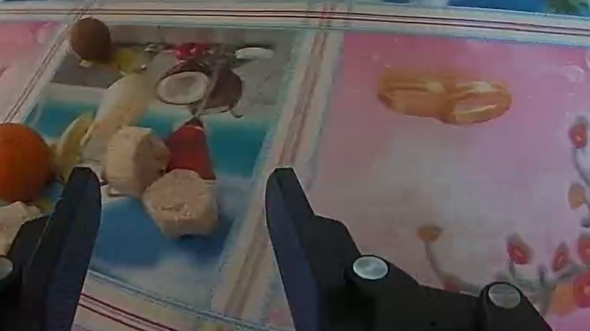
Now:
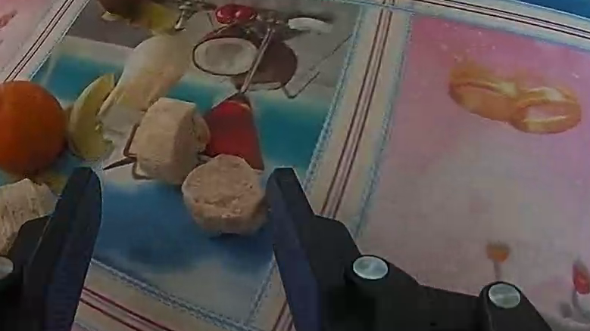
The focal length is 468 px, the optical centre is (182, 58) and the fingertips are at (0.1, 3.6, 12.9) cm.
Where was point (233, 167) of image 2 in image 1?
[186, 179]
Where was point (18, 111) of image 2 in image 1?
[10, 148]
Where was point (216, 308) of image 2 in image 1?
[179, 297]
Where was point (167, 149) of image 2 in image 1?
[128, 167]
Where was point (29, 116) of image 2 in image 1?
[20, 151]
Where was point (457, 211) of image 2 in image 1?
[389, 201]
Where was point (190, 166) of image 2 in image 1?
[149, 181]
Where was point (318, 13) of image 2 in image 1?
[261, 42]
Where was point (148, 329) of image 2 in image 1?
[122, 318]
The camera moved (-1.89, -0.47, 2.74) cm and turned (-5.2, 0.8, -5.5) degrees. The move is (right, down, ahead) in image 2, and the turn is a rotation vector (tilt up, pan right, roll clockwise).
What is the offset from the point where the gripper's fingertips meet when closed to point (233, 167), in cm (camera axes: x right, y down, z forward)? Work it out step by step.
In image 1: (186, 179)
Lens distortion: small
With the camera's turn undone = (186, 179) rotated by (5.2, -0.8, 5.5) degrees = (170, 134)
Parallax in x = 170 − 233 = -63 px
Pixels from centre = 170 − 182 = -12 px
Depth = (focal length × move right − pixels from centre × move ahead) / parallax = (468 × (-1.89) − (-12) × 2.74) / (-63) = (-884.52 − (-32.88)) / (-63) = -851.64 / (-63) = 13.5 cm
Right of the camera = (x − centre x) × depth / focal length = (233 − 182) × 13.5 / 468 = 1.5 cm
Down from the camera = (y − centre y) × depth / focal length = (167 − 58) × 13.5 / 468 = 3.1 cm
Offset = (right, down, depth) − fingertips = (1.5, 3.1, 13.5) − (0.1, 3.6, 12.9) = (1.4, -0.5, 0.6) cm
Between the fingers? maybe
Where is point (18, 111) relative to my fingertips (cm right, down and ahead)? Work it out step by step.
In image 1: (10, 148)
Lens distortion: too large to triangulate
Depth by eye ≈ 14.2 cm
Right of the camera ≈ -5.2 cm
Down from the camera ≈ 1.7 cm
Offset = (right, down, depth) − fingertips = (-5.2, 1.7, 14.2) − (0.1, 3.6, 12.9) = (-5.3, -1.9, 1.3) cm
Between the fingers? no
